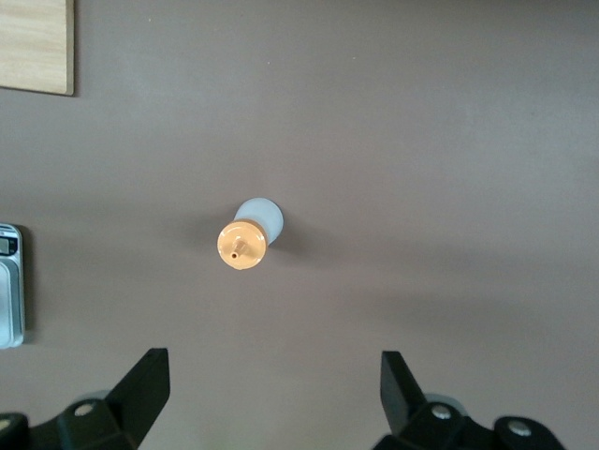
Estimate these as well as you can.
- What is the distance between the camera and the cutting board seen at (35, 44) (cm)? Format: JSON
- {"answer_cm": 49.5}
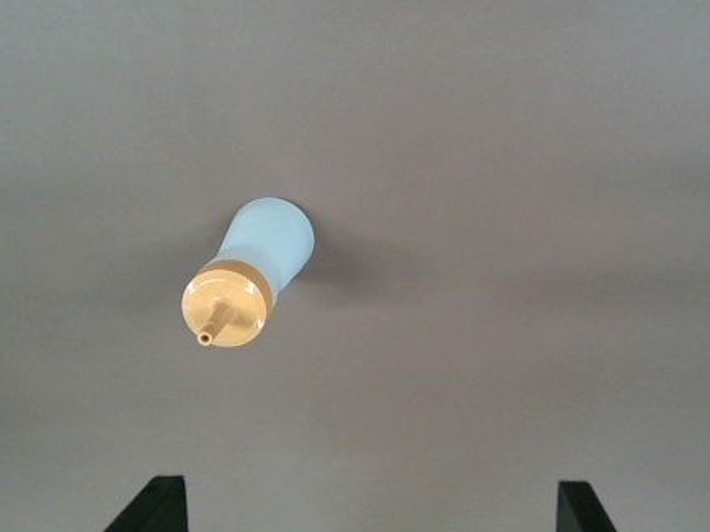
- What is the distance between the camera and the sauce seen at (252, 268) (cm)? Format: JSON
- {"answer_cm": 41.3}
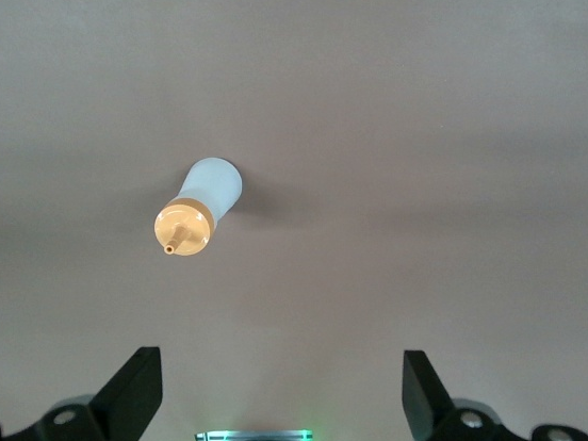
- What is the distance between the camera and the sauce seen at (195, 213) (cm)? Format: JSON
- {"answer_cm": 39.1}
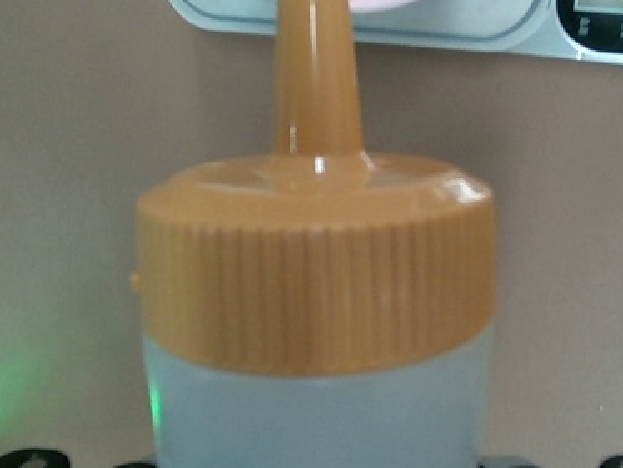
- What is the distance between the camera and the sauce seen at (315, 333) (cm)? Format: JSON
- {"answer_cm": 6.8}
